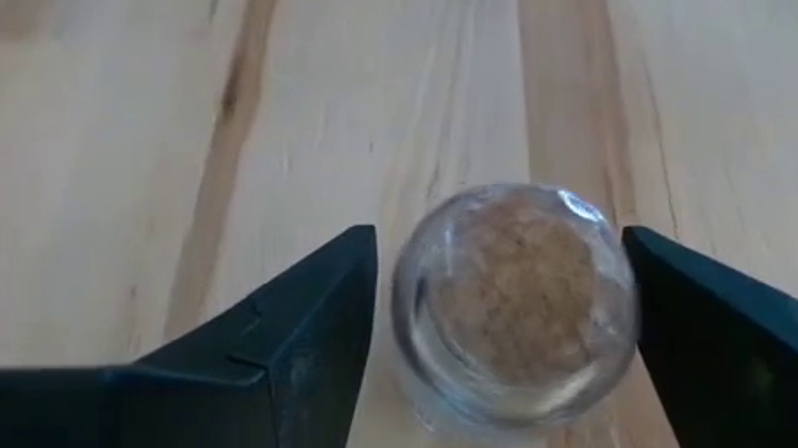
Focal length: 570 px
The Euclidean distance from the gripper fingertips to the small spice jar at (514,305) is 2.7 centimetres.
